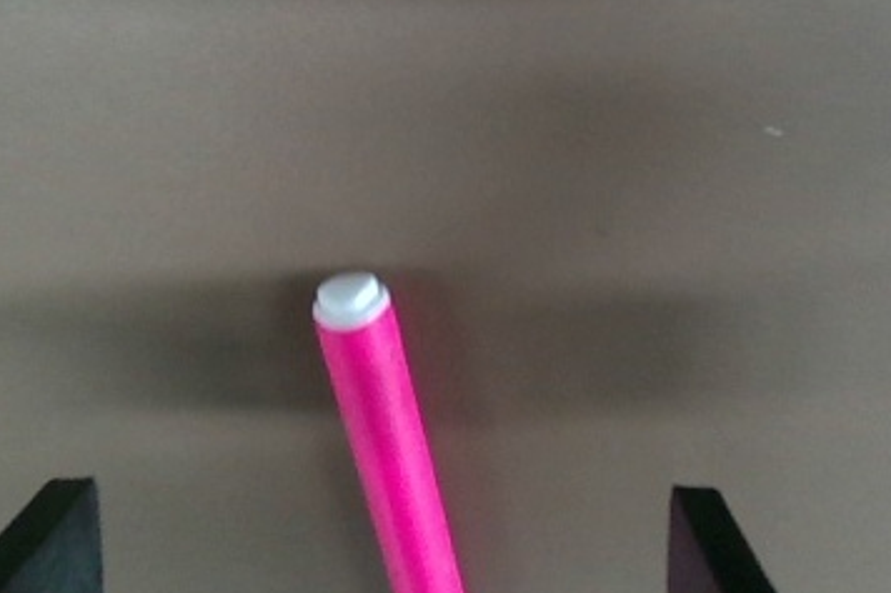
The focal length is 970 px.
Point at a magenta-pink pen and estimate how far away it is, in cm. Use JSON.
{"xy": [359, 331], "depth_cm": 18.9}
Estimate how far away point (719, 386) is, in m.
0.207
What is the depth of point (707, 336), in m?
0.202
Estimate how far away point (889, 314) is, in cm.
20.1
